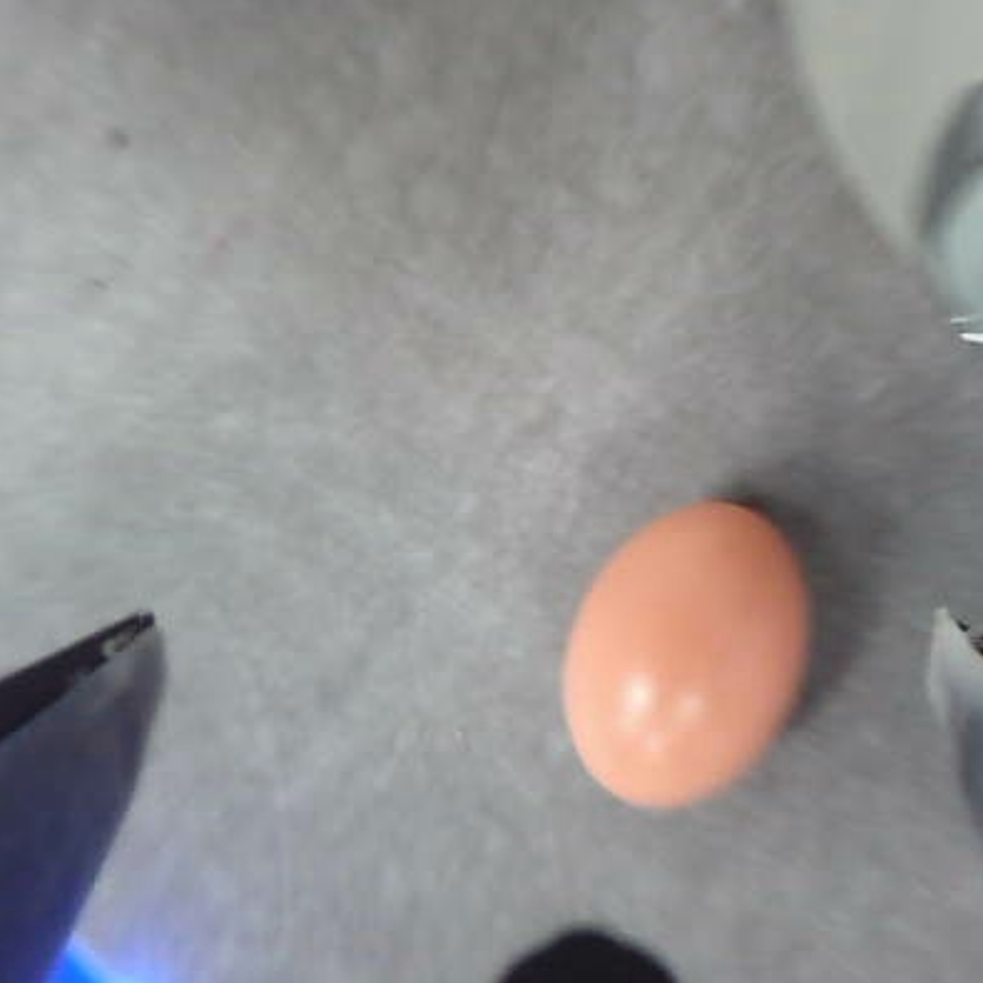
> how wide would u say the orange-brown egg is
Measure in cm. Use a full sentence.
The orange-brown egg is roughly 4.7 cm across.
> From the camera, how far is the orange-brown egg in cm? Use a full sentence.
The camera is separated from the orange-brown egg by 20.4 cm.
